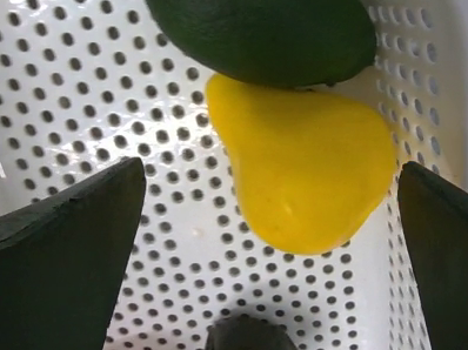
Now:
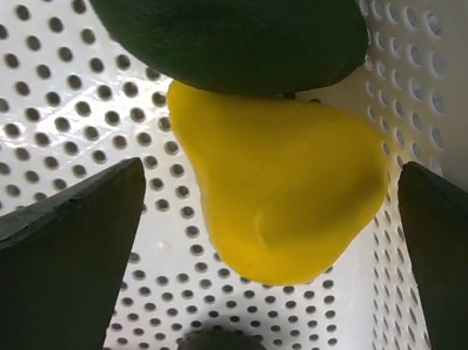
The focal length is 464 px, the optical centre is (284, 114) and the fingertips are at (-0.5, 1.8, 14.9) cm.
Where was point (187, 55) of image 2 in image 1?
[226, 47]
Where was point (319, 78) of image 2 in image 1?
[335, 70]
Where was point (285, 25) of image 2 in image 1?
[304, 22]
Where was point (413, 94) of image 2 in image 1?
[414, 82]
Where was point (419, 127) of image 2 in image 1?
[420, 111]
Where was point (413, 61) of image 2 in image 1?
[412, 53]
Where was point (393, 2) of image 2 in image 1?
[395, 6]
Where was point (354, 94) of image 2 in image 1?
[366, 90]
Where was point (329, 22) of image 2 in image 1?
[342, 22]
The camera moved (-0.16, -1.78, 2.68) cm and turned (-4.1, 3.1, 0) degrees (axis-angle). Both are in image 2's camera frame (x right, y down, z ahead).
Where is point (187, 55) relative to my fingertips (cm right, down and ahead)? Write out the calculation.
In image 1: (226, 47)
Lens distortion: small
Corrected for the turn = (226, 47) rotated by (4.1, -3.1, 0) degrees = (199, 12)
Disparity in y = 12 - 55 = -43 px
Pixels from centre = 12 - 114 = -102 px
Depth = (focal length · move down - pixels from centre · move ahead) / disparity = (464 · (-1.78) - (-102) · 2.68) / (-43) = (-825.92 - (-273.36)) / (-43) = -552.56 / (-43) = 12.9 cm
Right of the camera = (x - centre x) · depth / focal length = (187 - 284) · 12.9 / 464 = -2.7 cm
Down from the camera = (y - centre y) · depth / focal length = (55 - 114) · 12.9 / 464 = -1.6 cm
Offset = (right, down, depth) - fingertips = (-2.7, -1.6, 12.9) - (-0.5, 1.8, 14.9) = (-2.2, -3.4, -2.0) cm
Would closing now pinch that exact spot? no
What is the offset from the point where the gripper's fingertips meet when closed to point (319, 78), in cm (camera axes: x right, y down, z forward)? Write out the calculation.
In image 1: (335, 70)
Lens distortion: small
Corrected for the turn = (335, 70) rotated by (4.1, -3.1, 0) degrees = (310, 36)
Disparity in y = 36 - 78 = -42 px
Pixels from centre = 36 - 114 = -78 px
Depth = (focal length · move down - pixels from centre · move ahead) / disparity = (464 · (-1.78) - (-78) · 2.68) / (-42) = (-825.92 - (-209.04)) / (-42) = -616.88 / (-42) = 14.7 cm
Right of the camera = (x - centre x) · depth / focal length = (319 - 284) · 14.7 / 464 = 1.1 cm
Down from the camera = (y - centre y) · depth / focal length = (78 - 114) · 14.7 / 464 = -1.1 cm
Offset = (right, down, depth) - fingertips = (1.1, -1.1, 14.7) - (-0.5, 1.8, 14.9) = (1.6, -2.9, -0.2) cm
Would closing now pinch that exact spot? no
